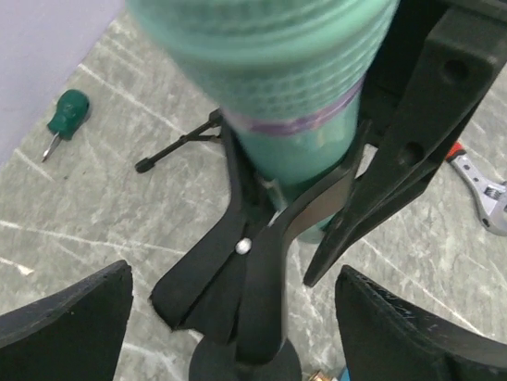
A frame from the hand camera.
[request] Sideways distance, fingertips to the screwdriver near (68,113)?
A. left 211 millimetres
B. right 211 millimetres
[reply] A. left 211 millimetres
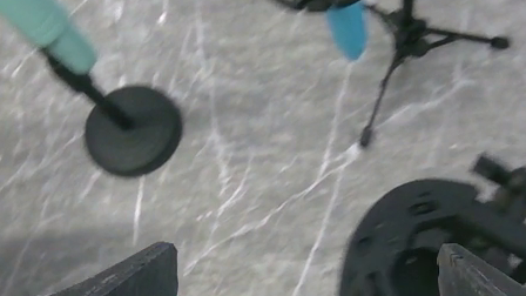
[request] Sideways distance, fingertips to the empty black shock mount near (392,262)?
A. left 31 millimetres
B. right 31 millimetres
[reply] B. right 31 millimetres
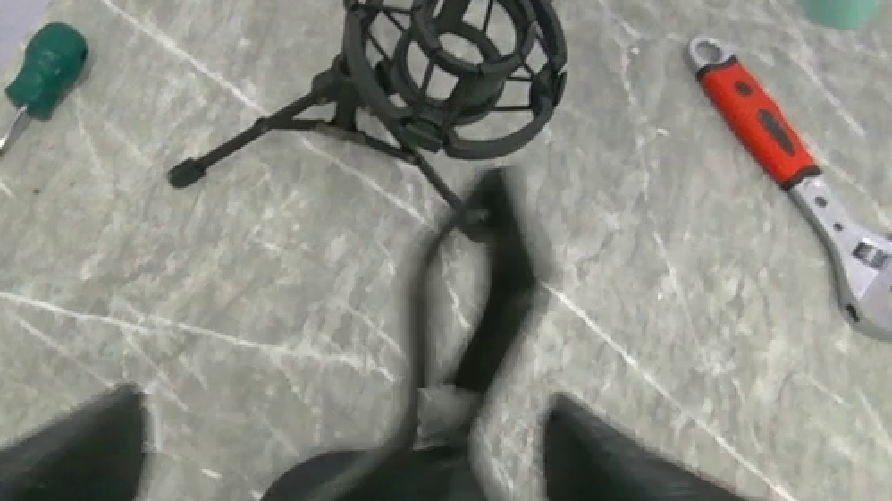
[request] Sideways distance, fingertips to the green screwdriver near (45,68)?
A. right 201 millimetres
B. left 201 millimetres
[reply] B. left 201 millimetres
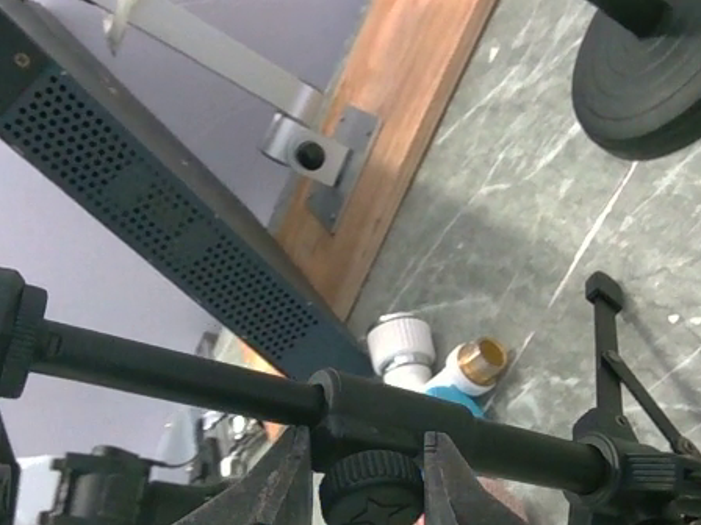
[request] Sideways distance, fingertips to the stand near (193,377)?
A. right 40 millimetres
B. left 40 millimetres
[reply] B. left 40 millimetres
